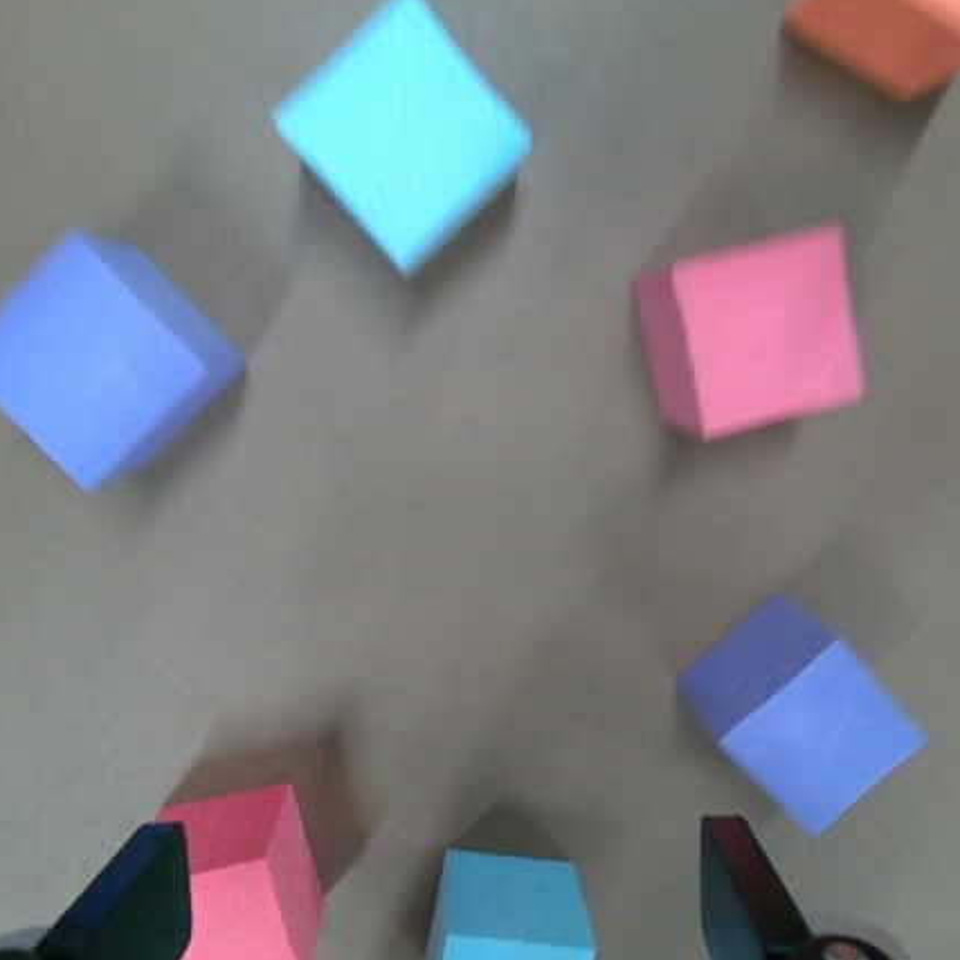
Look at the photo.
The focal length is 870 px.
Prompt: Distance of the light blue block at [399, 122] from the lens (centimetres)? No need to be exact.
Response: 27 cm.

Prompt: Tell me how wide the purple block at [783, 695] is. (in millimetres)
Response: I'd estimate 80 mm.

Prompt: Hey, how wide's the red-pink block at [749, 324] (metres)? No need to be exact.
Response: About 0.08 m, judging by the image.

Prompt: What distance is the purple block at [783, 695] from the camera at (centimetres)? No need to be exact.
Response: It's roughly 33 cm from the lens.

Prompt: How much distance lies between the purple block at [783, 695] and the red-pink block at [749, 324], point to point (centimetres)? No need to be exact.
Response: roughly 14 cm

